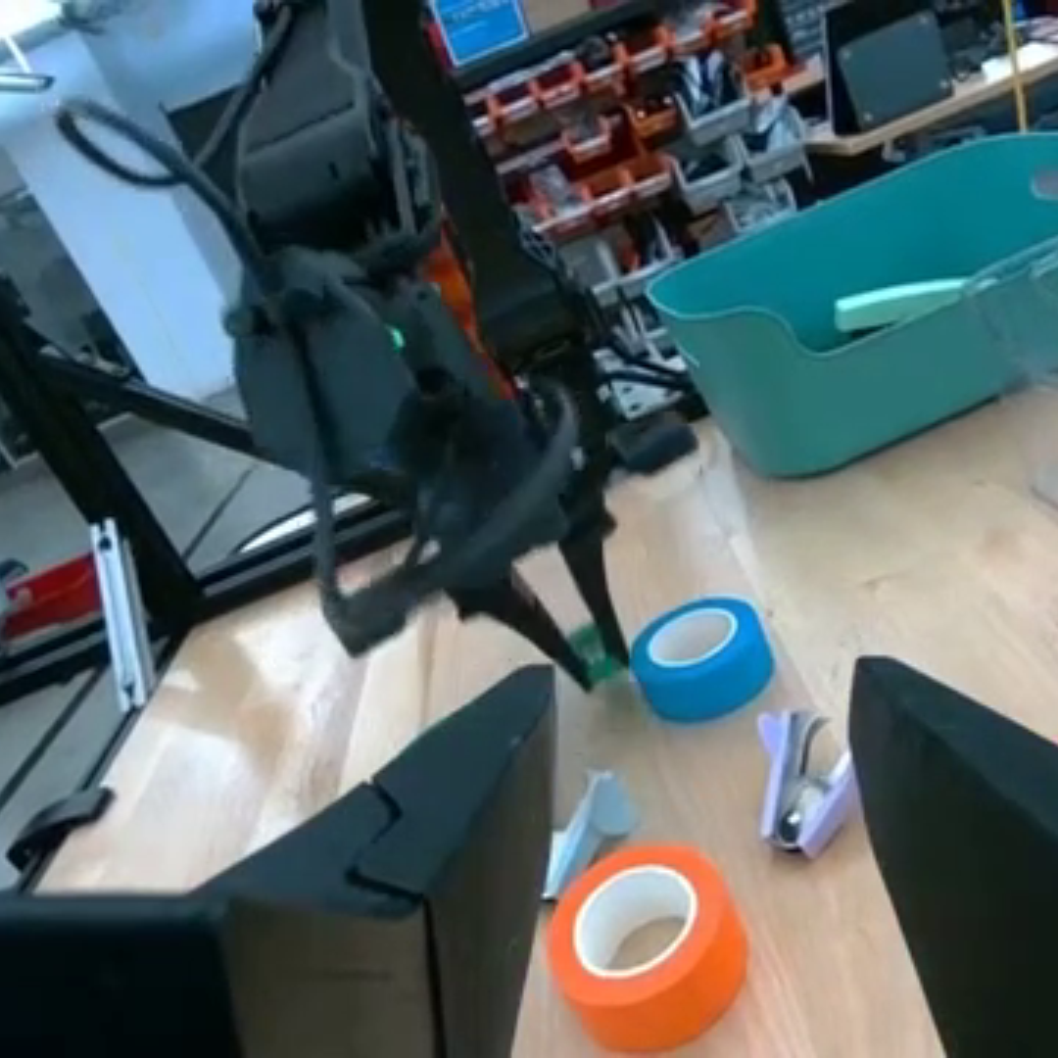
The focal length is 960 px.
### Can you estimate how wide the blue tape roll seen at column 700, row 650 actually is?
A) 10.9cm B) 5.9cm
B

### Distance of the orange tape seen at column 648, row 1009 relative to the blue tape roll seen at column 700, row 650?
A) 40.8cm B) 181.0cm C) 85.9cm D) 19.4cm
D

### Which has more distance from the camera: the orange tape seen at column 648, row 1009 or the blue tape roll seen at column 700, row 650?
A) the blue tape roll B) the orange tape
A

